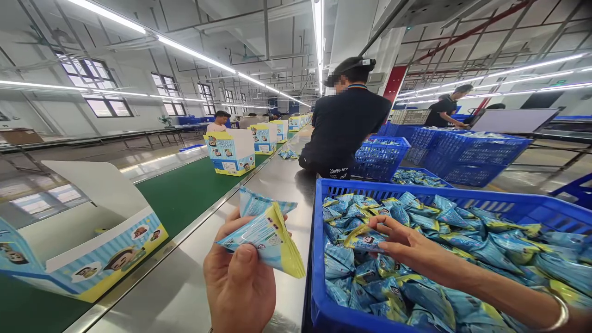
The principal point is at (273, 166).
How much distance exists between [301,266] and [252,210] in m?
0.079

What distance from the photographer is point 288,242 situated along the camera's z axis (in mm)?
123

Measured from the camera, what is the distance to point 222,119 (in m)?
2.177

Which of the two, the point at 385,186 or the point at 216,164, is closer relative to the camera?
the point at 385,186

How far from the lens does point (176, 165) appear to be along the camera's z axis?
1231 millimetres

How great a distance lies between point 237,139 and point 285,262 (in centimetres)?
81.9

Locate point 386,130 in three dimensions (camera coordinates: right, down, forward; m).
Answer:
(2.591, -1.107, 3.306)

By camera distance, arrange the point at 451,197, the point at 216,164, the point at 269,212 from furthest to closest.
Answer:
the point at 216,164, the point at 451,197, the point at 269,212

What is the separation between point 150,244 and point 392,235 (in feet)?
2.093

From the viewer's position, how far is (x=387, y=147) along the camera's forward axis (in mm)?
1079

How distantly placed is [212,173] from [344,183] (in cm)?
93.1

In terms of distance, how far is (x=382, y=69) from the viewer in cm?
167.3

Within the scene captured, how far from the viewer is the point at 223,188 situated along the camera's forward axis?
3.206 feet

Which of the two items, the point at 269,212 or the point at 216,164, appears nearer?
the point at 269,212

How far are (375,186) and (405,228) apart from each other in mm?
327

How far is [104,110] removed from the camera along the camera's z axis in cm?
438.1

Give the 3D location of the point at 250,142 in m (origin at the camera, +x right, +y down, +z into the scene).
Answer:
(-0.147, -0.208, 0.932)

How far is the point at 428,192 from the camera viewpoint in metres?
0.500

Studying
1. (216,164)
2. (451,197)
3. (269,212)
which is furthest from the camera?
(216,164)

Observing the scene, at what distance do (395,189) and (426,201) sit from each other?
0.399 ft

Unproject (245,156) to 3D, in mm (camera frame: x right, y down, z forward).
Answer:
(-181, -83, 925)

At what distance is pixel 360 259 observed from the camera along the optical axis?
398 mm
